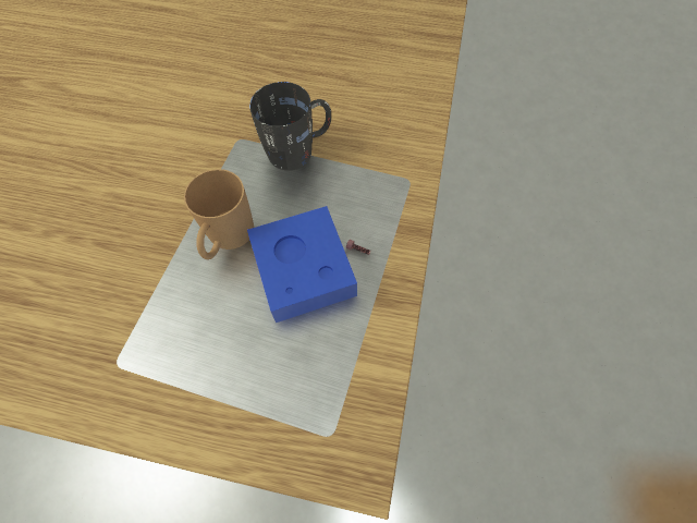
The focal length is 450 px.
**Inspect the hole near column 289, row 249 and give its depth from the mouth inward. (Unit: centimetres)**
0.8

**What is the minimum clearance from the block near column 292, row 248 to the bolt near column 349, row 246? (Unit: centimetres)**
1.0

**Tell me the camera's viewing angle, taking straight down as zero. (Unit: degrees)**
27

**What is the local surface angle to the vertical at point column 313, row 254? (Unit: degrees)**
90

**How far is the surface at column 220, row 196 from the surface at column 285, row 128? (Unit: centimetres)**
14.4

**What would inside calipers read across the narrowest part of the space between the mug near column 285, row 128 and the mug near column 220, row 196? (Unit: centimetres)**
8.6

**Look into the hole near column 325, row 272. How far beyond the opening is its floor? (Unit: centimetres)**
0.5

